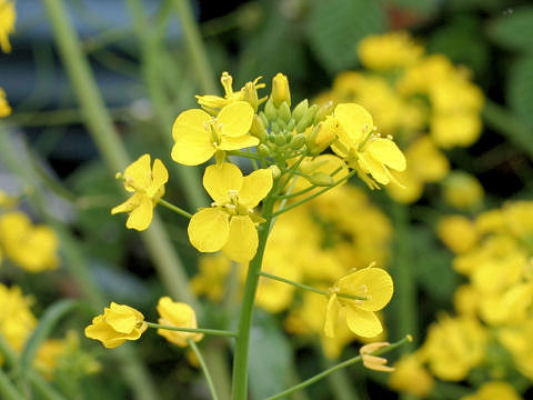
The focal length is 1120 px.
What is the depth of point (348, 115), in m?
0.199
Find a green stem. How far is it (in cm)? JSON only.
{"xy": [309, 287], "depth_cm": 19.9}
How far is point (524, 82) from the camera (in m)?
0.343
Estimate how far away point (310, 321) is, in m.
0.320
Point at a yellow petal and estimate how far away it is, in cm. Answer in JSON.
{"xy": [369, 288], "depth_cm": 19.6}
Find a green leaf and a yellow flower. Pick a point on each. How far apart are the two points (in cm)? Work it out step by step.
Green leaf: pixel (44, 330), depth: about 24.1 cm
Yellow flower: pixel (230, 211), depth: about 18.7 cm
Offset in the image plane: about 4.9 cm
Depth offset = 24.1 - 18.7 = 5.4 cm
Straight-line distance = sqrt(offset in the image plane^2 + depth offset^2) = sqrt(4.9^2 + 5.4^2) = 7.3 cm
